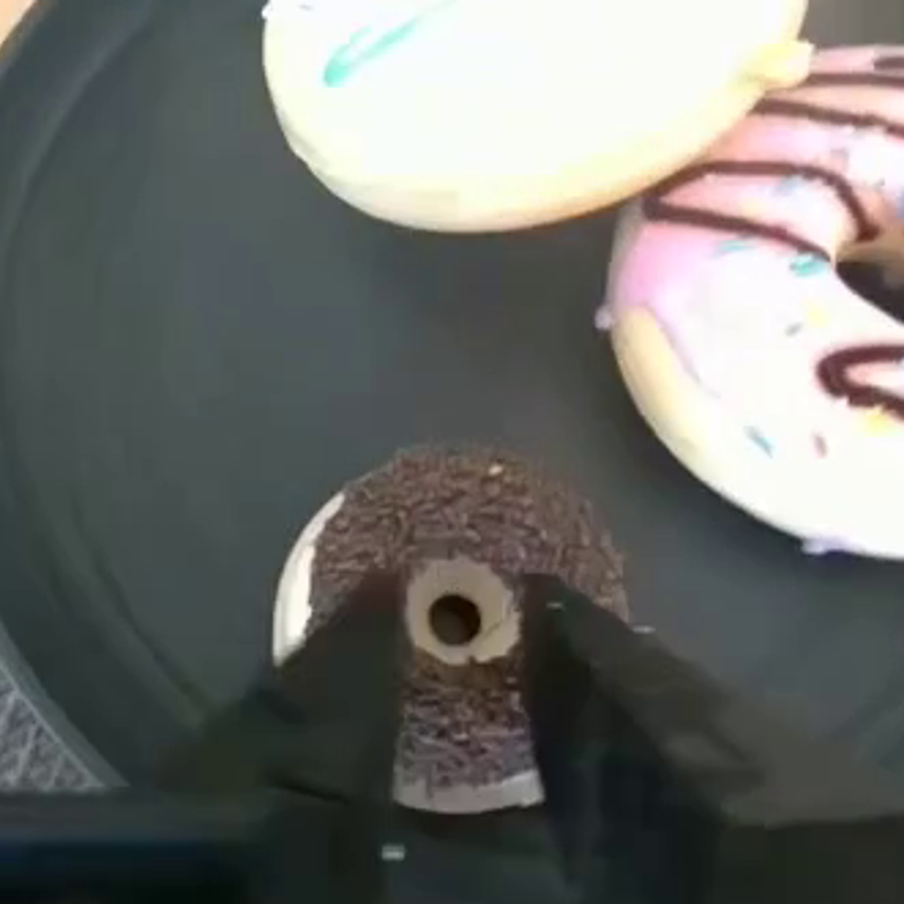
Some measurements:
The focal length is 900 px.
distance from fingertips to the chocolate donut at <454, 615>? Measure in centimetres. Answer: 0.3 cm
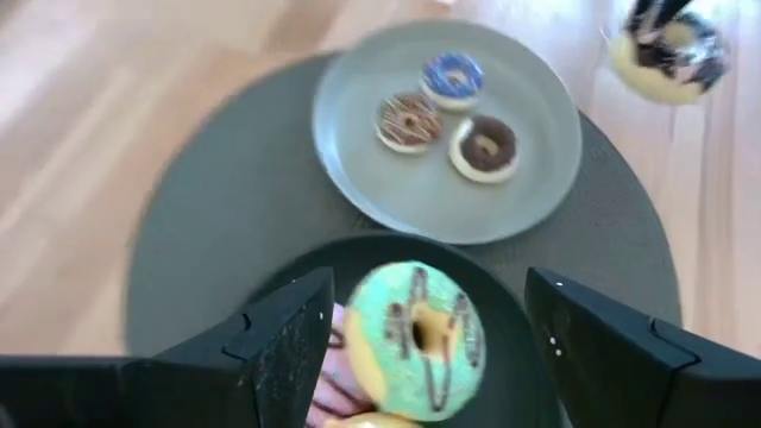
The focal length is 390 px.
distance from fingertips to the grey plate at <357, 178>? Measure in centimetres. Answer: 18.1 cm
